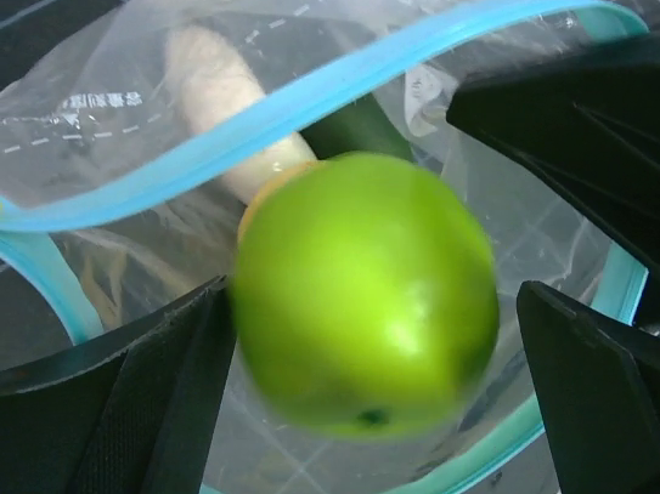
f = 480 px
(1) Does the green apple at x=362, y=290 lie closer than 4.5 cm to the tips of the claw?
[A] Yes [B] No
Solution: [A]
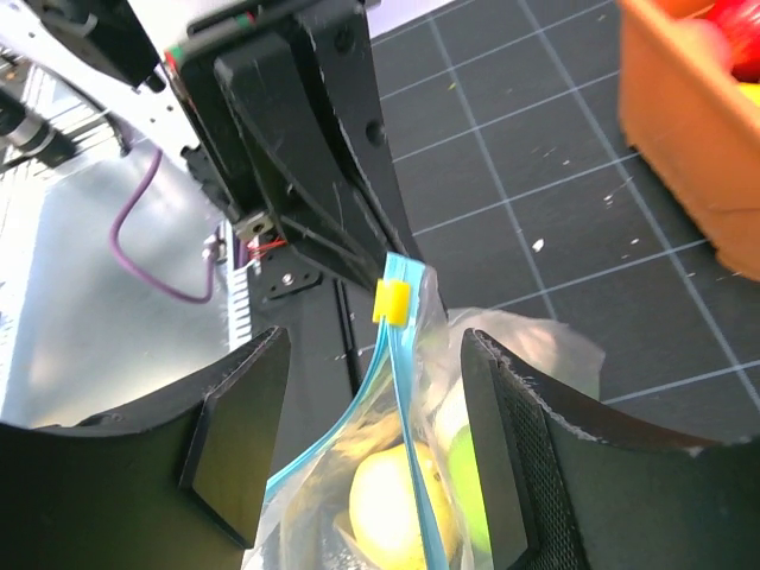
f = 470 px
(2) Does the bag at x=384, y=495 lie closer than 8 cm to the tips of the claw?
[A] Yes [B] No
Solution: [B]
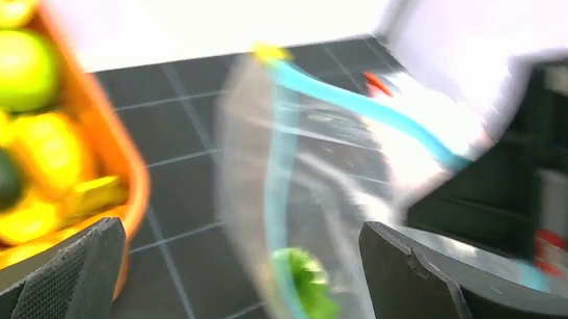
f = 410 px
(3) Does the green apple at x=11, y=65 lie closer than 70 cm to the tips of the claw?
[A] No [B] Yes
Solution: [B]
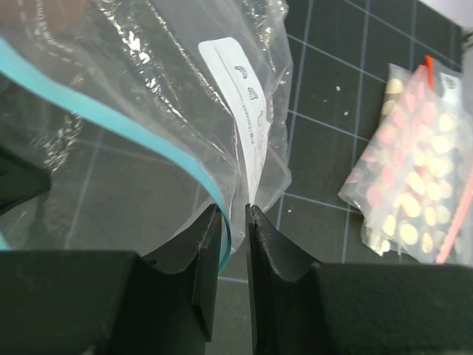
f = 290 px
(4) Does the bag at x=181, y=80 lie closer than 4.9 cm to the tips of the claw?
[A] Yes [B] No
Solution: [B]
